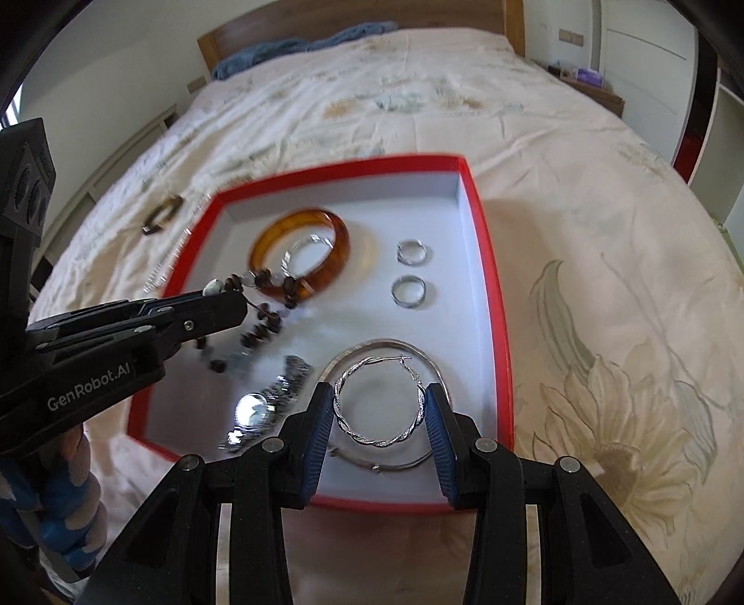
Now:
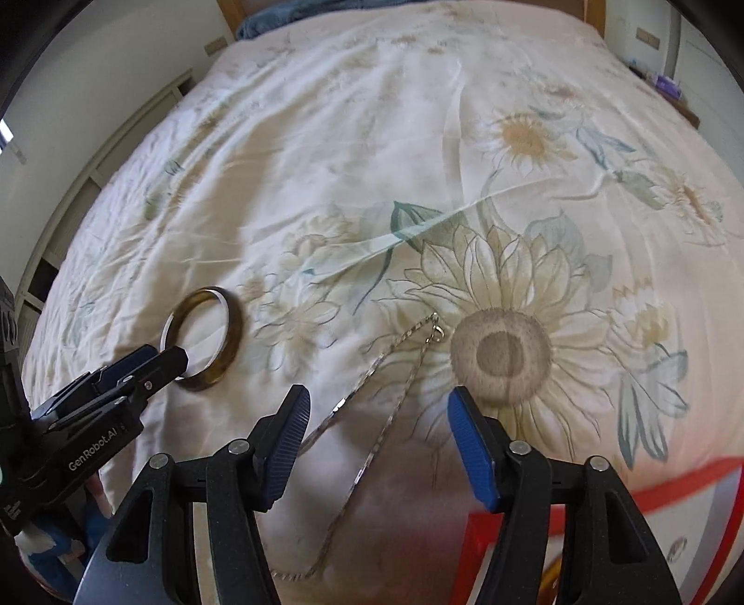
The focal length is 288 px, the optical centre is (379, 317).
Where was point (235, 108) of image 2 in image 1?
[203, 132]
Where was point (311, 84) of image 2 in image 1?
[246, 111]
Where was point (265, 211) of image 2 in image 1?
[204, 168]
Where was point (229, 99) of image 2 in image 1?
[199, 126]
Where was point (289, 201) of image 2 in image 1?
[215, 162]
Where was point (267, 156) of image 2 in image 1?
[211, 148]
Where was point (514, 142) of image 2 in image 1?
[327, 114]
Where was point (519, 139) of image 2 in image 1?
[332, 112]
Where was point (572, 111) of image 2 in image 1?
[391, 91]
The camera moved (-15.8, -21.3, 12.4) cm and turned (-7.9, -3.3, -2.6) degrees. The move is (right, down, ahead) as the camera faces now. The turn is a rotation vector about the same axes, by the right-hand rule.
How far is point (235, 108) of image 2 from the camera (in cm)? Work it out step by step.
In image 1: (203, 132)
Lens distortion: too large to triangulate
Depth ~ 37.0 cm
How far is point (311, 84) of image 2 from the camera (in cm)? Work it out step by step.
In image 1: (246, 111)
Lens distortion: too large to triangulate
Depth ~ 29.7 cm
